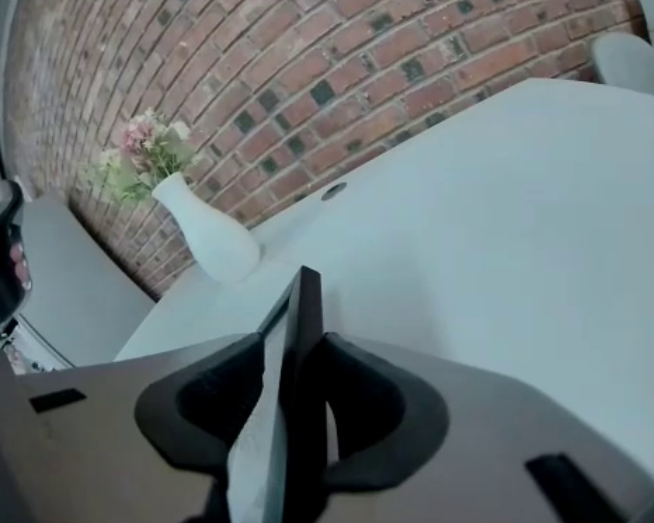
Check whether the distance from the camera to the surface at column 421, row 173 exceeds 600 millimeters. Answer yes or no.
no
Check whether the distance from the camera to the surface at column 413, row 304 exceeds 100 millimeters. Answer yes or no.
yes
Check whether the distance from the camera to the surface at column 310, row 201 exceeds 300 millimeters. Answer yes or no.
yes
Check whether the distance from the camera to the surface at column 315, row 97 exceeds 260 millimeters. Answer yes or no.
yes
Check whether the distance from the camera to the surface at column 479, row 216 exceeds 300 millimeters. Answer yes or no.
no
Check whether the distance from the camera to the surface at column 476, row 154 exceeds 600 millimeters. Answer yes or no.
no
